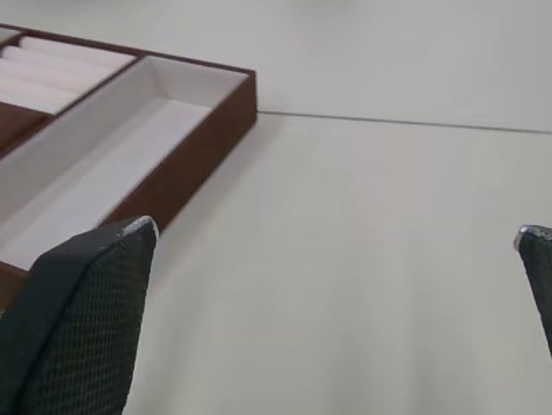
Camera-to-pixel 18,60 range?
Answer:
11.8 in
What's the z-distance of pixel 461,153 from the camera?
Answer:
10.0 in
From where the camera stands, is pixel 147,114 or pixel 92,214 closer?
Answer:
Pixel 92,214
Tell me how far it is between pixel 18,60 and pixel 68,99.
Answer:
2.6 in
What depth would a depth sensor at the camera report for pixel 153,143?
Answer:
10.6 in
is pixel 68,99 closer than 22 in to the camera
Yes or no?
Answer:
Yes
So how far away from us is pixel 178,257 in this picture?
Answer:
8.2 in
